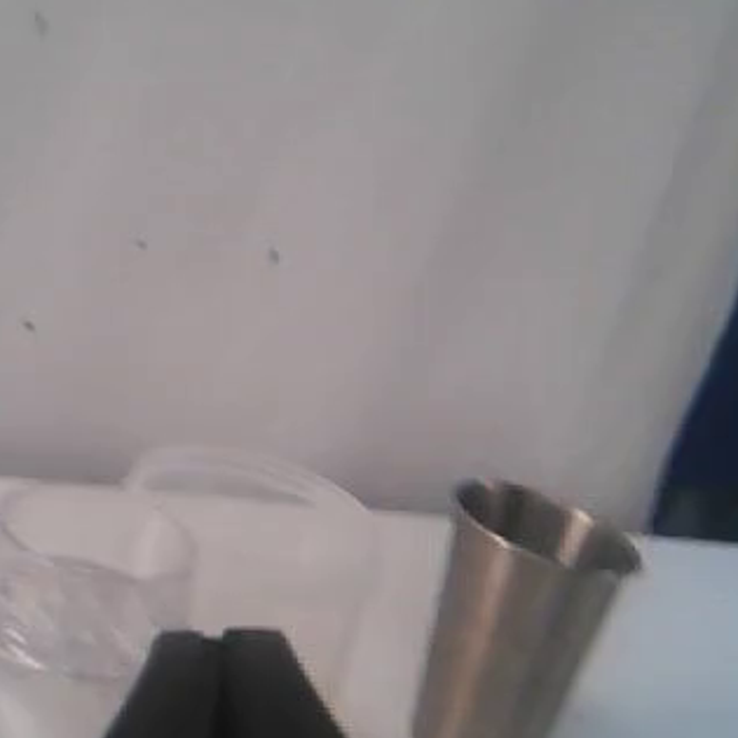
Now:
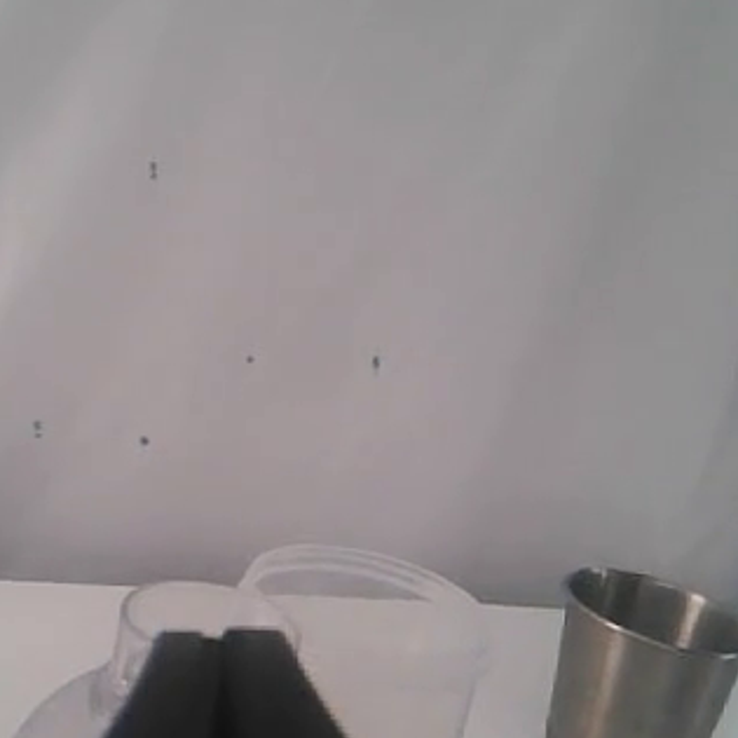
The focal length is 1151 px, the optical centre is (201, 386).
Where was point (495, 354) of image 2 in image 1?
[401, 255]
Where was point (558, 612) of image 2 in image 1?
[446, 520]
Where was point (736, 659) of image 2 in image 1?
[617, 579]
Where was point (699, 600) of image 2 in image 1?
[583, 518]
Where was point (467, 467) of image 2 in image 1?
[363, 370]
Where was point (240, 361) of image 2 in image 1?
[137, 246]
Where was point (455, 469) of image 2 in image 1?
[352, 371]
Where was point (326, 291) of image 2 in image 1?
[232, 177]
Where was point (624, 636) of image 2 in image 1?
[510, 551]
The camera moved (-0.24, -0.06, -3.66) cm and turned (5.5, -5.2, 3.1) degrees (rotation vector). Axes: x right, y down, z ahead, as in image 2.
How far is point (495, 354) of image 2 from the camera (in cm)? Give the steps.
In image 1: (401, 255)
Lens distortion: small
Corrected for the turn = (401, 255) rotated by (-5.5, 5.2, -3.1) degrees = (504, 351)
Parallax in x = 504 - 495 = 9 px, too small to triangulate
Depth ≈ 78.6 cm
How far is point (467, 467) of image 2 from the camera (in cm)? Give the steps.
In image 1: (363, 370)
Lens distortion: small
Corrected for the turn = (363, 370) rotated by (-5.5, 5.2, -3.1) degrees = (474, 470)
Parallax in x = 474 - 467 = 7 px, too small to triangulate
Depth ≈ 80.5 cm
